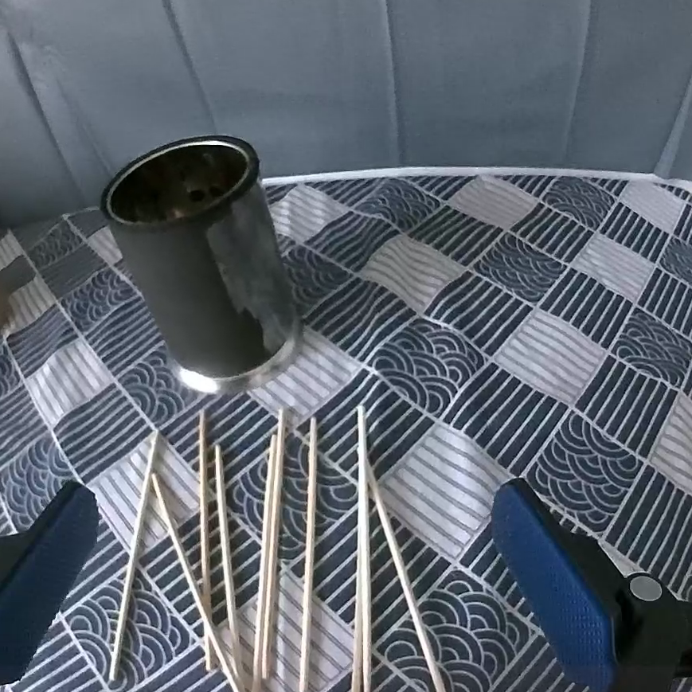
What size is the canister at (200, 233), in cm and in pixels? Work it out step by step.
Actual size ≈ 19.7 cm
Endpoints: (164, 145), (262, 383)
Size in the image = √((262 - 164)² + (383 - 145)²) = 257 px
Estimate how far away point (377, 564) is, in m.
0.282
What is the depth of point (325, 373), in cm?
38.2
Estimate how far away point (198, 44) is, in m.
0.422
